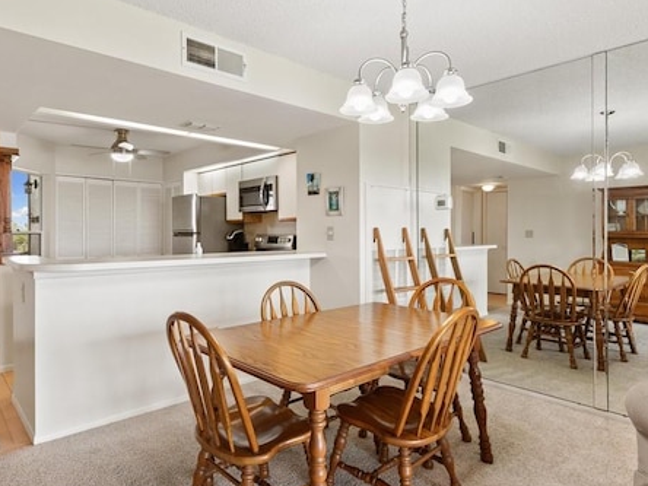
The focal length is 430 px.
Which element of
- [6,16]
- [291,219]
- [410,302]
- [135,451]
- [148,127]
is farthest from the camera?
[291,219]

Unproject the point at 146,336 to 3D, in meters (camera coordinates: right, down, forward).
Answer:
(-1.20, 0.63, 2.81)

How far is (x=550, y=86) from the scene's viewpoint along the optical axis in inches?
131

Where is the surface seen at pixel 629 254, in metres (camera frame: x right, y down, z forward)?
(2.16, 0.08, 3.23)

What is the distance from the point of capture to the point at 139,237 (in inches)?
246

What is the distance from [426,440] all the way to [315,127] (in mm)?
2659

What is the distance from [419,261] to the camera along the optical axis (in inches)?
163

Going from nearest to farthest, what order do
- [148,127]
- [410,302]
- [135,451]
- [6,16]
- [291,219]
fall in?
[6,16]
[135,451]
[410,302]
[148,127]
[291,219]

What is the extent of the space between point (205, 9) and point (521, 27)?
187cm

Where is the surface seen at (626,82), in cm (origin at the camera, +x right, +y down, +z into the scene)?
(204, -110, 305)

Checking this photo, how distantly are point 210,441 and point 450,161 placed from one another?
10.8 feet

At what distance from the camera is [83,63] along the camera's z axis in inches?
84.4

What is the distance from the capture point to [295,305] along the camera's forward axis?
2.65 m

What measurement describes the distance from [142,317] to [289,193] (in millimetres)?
2264

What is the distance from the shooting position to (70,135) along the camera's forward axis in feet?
15.7

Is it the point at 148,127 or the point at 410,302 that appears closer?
the point at 410,302

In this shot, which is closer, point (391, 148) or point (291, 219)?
point (391, 148)

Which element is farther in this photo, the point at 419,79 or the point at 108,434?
the point at 108,434

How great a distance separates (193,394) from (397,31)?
229 cm

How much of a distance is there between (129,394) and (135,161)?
428 cm

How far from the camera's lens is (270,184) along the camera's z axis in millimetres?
4761

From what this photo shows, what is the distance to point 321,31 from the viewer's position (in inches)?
100

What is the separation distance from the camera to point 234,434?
1663 millimetres
